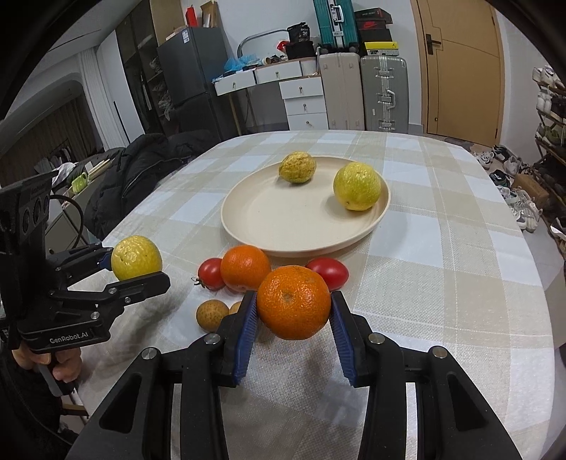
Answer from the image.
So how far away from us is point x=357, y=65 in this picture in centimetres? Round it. 138
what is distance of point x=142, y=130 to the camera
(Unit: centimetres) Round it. 255
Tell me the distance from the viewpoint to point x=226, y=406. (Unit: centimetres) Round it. 14
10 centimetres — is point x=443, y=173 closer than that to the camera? No
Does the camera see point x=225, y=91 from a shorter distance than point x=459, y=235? No
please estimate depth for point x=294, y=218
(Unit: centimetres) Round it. 29
